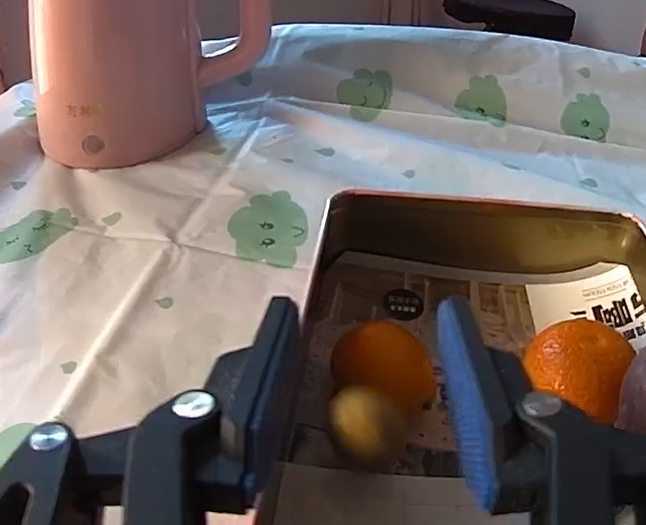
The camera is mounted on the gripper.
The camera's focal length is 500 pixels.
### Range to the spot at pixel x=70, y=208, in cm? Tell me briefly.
Looks like 28.5 centimetres.

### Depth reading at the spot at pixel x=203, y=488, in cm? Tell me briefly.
7.3 centimetres, roughly.

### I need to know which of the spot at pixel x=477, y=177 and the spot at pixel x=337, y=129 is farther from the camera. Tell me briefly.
The spot at pixel x=337, y=129, I'd say.

